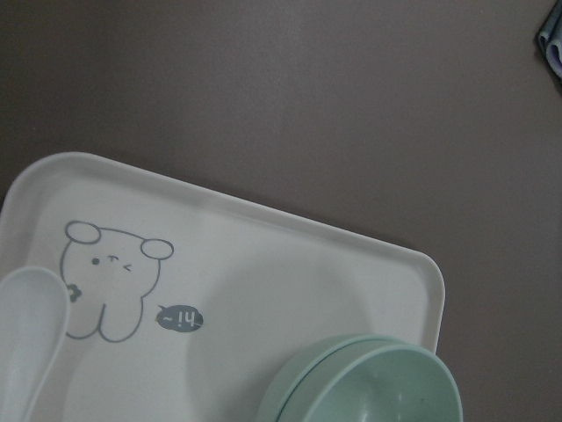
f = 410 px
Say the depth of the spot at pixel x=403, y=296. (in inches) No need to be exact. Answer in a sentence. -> Measured from the camera, the spot at pixel x=403, y=296 is 13 in away.
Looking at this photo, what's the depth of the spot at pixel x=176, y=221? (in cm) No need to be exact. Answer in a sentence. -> From where the picture was taken, the spot at pixel x=176, y=221 is about 25 cm away.
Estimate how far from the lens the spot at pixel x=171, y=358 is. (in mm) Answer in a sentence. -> Measured from the camera, the spot at pixel x=171, y=358 is 248 mm away.
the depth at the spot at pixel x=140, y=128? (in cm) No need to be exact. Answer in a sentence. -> In camera coordinates, the spot at pixel x=140, y=128 has a depth of 24 cm.
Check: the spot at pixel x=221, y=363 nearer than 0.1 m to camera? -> No
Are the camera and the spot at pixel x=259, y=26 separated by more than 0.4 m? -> No
